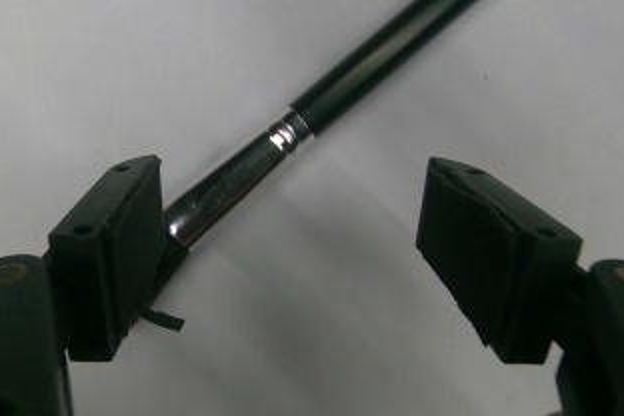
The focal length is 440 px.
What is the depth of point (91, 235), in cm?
6.6
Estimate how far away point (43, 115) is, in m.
0.127
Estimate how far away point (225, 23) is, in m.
0.126
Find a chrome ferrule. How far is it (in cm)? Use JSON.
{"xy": [203, 205], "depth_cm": 11.5}
